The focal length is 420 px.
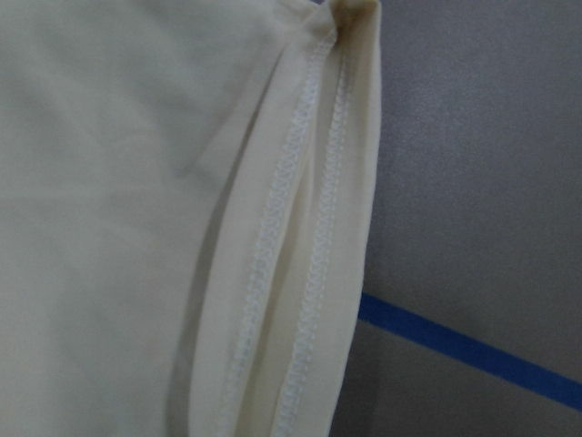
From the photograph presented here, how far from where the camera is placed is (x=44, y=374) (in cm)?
13.9

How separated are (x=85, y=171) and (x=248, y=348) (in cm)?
8.6

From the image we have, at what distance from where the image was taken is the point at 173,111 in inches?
6.37

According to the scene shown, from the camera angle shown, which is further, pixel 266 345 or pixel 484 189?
pixel 484 189

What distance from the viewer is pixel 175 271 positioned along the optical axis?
0.484ft

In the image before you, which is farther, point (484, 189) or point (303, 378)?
point (484, 189)

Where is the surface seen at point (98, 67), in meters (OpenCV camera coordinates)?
(-0.075, -0.058, 0.163)

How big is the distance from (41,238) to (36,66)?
2.66 inches

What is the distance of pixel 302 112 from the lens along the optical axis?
160 mm

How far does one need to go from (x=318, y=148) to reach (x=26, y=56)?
0.384 feet

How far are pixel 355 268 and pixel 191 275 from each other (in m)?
0.059

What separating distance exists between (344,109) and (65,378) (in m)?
0.140

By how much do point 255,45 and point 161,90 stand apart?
0.135 feet

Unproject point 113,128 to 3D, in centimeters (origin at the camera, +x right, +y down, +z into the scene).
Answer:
(-6.7, -3.3, 15.8)

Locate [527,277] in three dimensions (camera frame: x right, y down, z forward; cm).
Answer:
(9.5, 2.4, 16.9)

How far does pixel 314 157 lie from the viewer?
0.162 metres

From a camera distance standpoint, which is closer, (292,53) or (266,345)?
(266,345)

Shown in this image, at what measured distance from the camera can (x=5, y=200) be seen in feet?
0.476

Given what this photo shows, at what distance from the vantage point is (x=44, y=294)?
14.3cm

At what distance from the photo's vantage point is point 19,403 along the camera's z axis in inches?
5.39

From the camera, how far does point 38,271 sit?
0.144 meters
